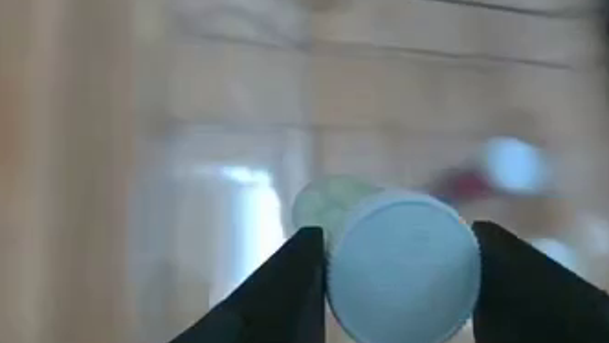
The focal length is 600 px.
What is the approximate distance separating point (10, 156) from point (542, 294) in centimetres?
26.7

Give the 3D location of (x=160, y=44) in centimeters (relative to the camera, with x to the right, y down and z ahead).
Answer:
(-7.7, -6.8, 31.6)

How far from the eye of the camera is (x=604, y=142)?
0.397 metres

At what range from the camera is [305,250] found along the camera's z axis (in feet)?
0.309

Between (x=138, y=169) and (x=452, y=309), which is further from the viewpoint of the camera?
(x=138, y=169)

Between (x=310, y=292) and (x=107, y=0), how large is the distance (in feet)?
0.895

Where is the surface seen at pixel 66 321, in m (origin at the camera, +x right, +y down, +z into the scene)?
(-0.107, 0.068, 0.272)

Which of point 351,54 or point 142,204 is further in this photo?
point 351,54

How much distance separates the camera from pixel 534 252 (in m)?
0.090

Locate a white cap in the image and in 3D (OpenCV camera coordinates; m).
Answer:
(402, 270), at (0.016, 0.016, 0.095)

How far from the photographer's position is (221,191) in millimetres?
308

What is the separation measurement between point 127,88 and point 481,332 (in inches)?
9.96

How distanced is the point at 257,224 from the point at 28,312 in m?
0.113

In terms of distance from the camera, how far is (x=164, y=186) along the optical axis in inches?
11.80

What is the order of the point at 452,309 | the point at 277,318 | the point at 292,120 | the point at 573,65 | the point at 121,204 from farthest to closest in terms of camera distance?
the point at 573,65, the point at 292,120, the point at 121,204, the point at 452,309, the point at 277,318

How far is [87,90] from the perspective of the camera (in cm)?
29.9

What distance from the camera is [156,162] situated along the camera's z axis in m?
0.301

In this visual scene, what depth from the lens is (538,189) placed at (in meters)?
0.371
